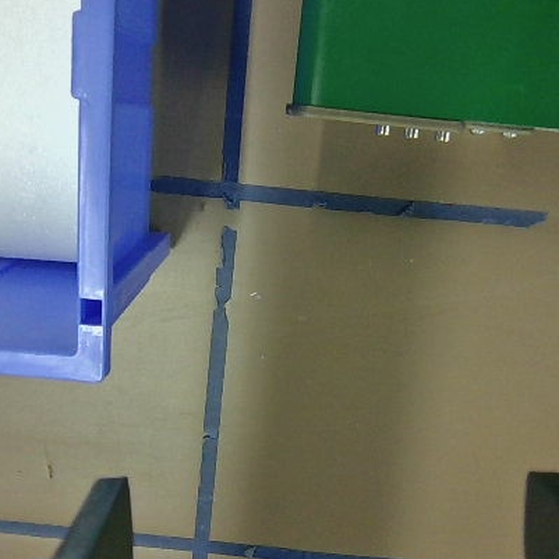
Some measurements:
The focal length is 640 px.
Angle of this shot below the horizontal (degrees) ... 75
